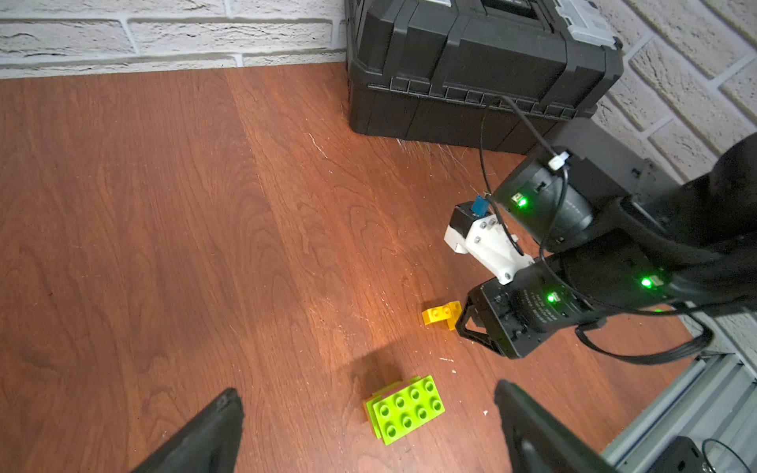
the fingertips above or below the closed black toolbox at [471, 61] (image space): Below.
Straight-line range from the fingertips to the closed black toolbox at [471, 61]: 41 cm.
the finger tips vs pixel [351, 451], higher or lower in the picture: Higher.
